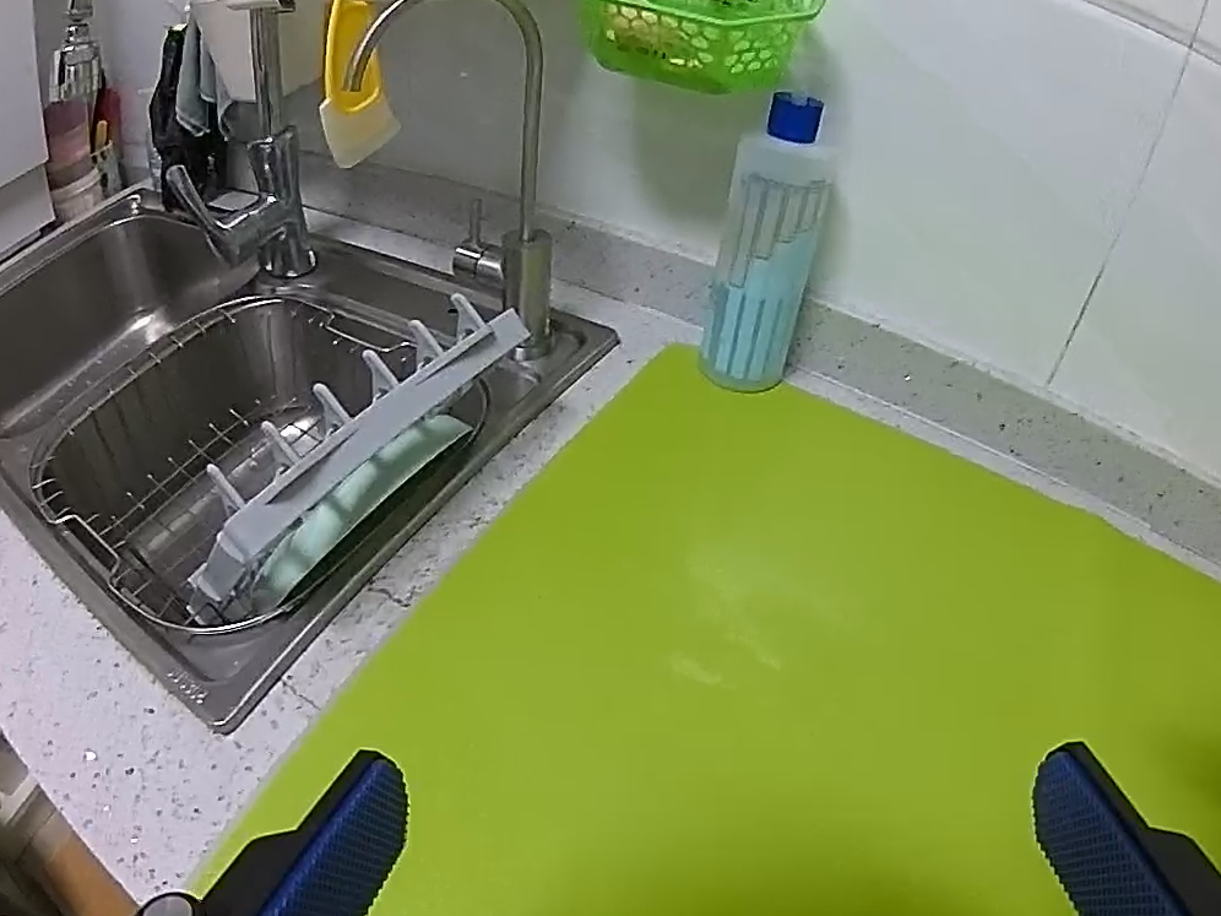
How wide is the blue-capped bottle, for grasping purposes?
61 millimetres

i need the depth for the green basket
344 millimetres

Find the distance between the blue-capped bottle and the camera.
426 millimetres

